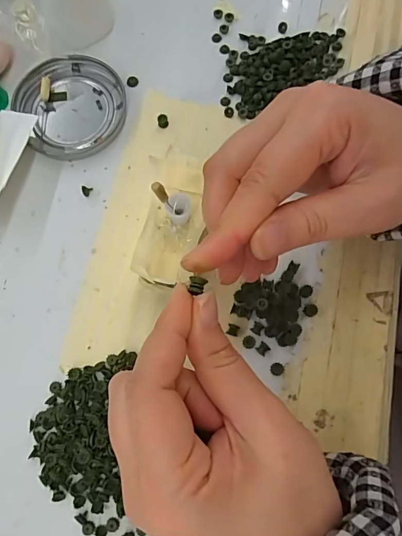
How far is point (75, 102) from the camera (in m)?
0.28
